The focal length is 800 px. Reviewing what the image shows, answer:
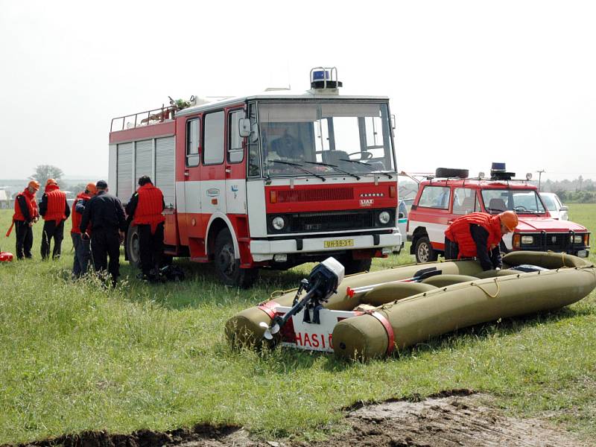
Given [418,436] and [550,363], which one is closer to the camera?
[418,436]

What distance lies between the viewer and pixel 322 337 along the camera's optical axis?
790 cm

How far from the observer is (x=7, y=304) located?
938cm

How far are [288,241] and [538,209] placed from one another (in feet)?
19.1

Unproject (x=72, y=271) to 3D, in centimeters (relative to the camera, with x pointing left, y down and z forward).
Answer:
(406, 87, 1437)

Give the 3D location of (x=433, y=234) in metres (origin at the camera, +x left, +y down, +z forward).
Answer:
(-2.65, 0.21, 15.55)

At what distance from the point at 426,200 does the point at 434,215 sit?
0.53m

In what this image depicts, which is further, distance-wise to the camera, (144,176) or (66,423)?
(144,176)

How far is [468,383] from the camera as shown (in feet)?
22.3

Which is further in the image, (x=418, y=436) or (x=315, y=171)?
(x=315, y=171)

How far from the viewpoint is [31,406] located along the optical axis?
6406mm

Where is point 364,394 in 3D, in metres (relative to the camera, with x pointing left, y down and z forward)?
(-0.54, 1.39, 6.47)

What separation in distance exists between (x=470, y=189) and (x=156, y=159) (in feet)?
19.5

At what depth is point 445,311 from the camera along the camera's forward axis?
8.01 m

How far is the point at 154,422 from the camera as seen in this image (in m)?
5.96

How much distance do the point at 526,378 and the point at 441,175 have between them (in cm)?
982

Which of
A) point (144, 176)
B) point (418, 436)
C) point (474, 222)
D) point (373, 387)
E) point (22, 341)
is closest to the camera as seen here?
point (418, 436)

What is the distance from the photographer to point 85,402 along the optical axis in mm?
6465

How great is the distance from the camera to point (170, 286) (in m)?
13.1

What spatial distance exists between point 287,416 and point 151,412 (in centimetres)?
109

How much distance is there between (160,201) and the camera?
1363 centimetres

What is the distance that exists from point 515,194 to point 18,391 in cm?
1067

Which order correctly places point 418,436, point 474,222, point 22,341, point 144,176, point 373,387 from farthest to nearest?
1. point 144,176
2. point 474,222
3. point 22,341
4. point 373,387
5. point 418,436
